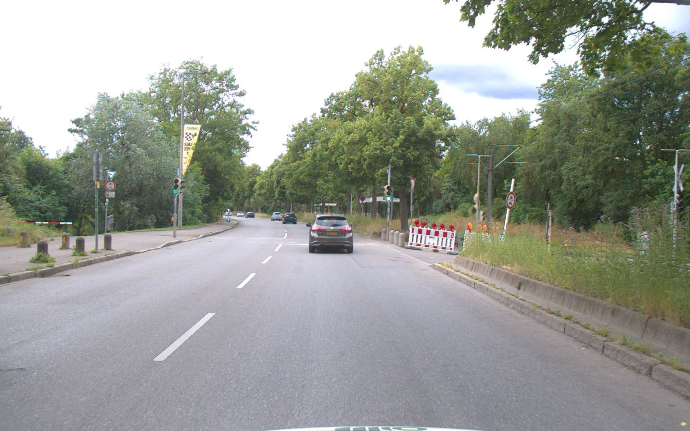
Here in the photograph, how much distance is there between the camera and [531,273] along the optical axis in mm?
11220

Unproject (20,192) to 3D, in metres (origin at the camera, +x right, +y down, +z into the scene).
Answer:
(-19.51, -1.10, 34.31)

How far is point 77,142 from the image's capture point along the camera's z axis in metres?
47.1

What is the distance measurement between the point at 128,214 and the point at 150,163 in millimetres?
4252

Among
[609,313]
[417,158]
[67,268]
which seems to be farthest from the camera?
[417,158]

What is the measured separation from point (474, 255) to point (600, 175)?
29761 mm

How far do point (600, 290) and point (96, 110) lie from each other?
145 feet

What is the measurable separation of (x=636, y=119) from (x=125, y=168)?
38225 mm

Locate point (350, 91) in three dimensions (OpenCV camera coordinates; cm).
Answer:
(1, -921, 4633)

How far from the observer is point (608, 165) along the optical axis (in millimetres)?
41337

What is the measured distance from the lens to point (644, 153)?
3993 centimetres

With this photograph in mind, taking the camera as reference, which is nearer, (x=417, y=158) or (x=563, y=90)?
(x=417, y=158)

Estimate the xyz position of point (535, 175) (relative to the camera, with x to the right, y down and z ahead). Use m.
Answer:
(15.87, -3.03, 49.90)

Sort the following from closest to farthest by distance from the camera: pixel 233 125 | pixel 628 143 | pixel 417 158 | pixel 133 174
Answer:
pixel 417 158 → pixel 628 143 → pixel 133 174 → pixel 233 125

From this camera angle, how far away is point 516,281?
36.8 ft

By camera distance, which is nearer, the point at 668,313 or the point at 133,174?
the point at 668,313

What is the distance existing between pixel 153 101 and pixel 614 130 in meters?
47.9

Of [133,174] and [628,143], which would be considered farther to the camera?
[133,174]

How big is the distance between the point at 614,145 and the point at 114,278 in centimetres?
3381

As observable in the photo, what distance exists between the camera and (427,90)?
36788mm

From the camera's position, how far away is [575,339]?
7.31 meters

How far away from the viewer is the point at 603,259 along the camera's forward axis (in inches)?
341

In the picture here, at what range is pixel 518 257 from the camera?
1170cm
